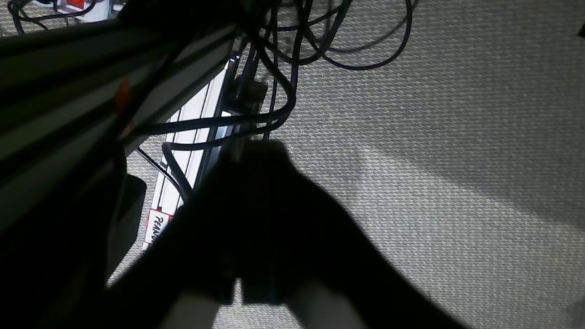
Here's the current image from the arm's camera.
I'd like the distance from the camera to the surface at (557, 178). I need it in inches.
22.2 inches

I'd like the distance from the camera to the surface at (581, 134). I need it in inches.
21.1 inches

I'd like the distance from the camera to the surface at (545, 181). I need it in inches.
22.3 inches

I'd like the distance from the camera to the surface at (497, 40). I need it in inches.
19.4 inches

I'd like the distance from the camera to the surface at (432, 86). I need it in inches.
20.4 inches

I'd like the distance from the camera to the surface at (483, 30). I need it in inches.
19.2 inches

